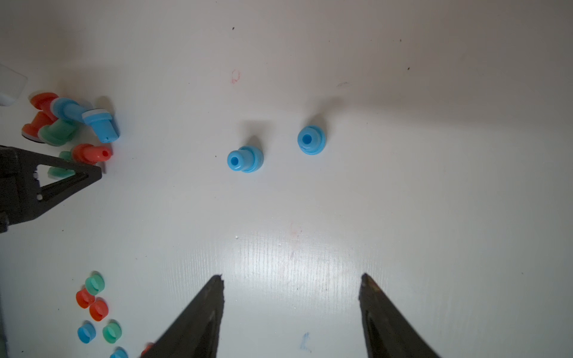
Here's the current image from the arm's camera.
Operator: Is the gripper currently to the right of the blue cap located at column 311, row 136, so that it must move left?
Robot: No
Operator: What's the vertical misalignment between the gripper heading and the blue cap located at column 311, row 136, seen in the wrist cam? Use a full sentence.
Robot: In the wrist camera image, the vertical offset of the blue cap located at column 311, row 136 from the gripper's pointing line is 4.1 centimetres up.
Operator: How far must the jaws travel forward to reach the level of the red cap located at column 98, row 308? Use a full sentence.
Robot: In the pointing direction, the distance still to close between the jaws and the red cap located at column 98, row 308 is 11.7 centimetres.
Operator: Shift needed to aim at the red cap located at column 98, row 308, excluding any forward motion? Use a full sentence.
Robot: Lining up the fingers on the red cap located at column 98, row 308 means moving them 28.4 centimetres left and 20.7 centimetres down.
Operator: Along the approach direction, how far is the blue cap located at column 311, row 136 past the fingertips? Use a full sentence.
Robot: For the fingertips to be even with the blue cap located at column 311, row 136, the arm must advance 10.0 centimetres.
